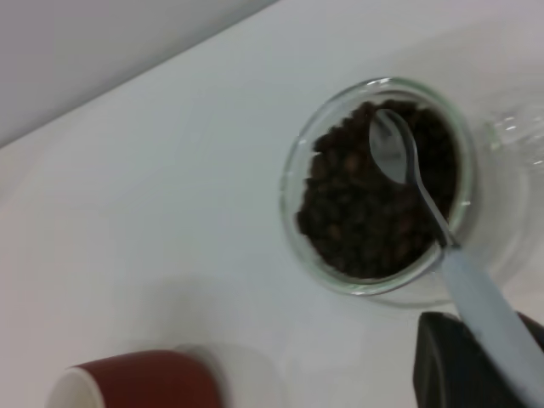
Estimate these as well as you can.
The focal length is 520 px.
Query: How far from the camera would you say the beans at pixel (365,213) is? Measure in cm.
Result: 21.0
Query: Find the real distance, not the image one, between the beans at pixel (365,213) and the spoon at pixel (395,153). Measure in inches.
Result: 1.1
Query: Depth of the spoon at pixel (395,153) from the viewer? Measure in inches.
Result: 7.6
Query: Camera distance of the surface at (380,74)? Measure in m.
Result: 0.301
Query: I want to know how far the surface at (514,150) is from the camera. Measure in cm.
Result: 24.5
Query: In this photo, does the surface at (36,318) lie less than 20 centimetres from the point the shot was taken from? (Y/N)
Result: N.
